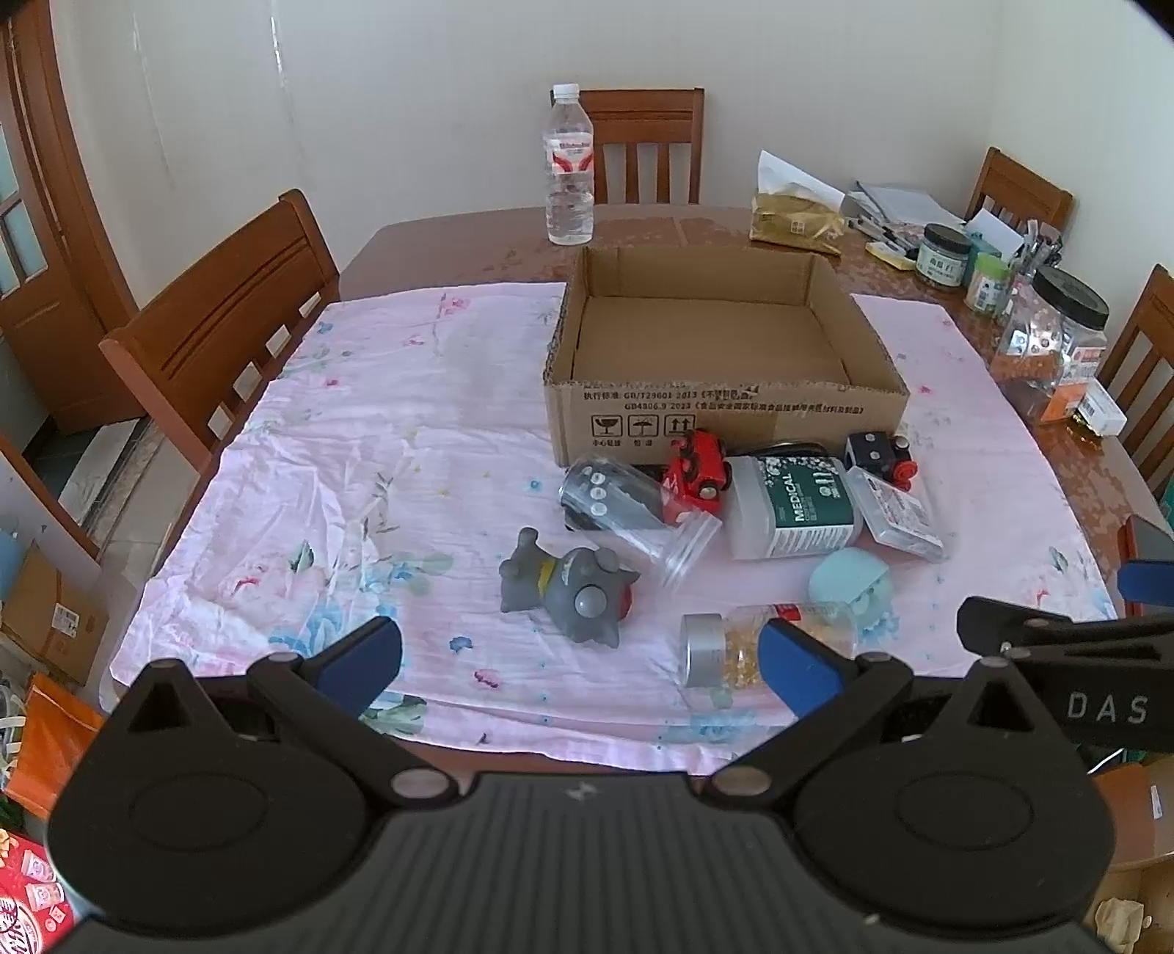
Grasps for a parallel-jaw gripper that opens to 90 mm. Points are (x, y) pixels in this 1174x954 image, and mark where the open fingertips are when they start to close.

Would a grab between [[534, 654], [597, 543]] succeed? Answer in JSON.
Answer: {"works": false, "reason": "blocked"}

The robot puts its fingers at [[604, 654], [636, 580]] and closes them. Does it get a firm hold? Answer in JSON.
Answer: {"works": false, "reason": "slips"}

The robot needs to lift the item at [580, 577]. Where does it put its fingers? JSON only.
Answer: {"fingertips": [[534, 636], [562, 547]]}

